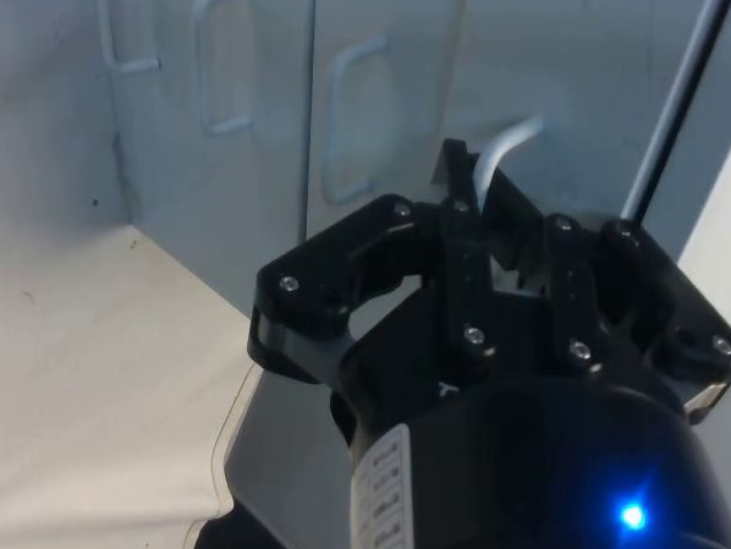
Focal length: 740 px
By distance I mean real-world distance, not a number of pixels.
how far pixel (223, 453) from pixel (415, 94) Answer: Estimated: 0.570 m.
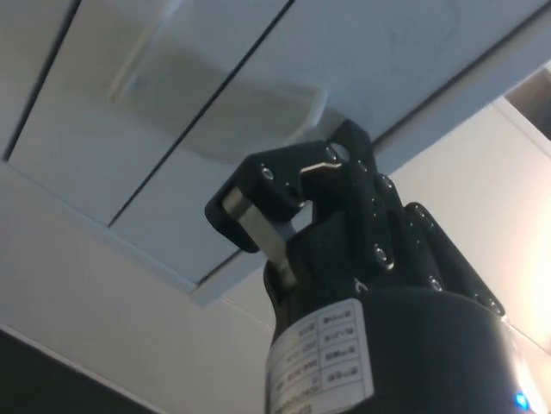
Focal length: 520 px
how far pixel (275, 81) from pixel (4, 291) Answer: Estimated: 1.287 m.
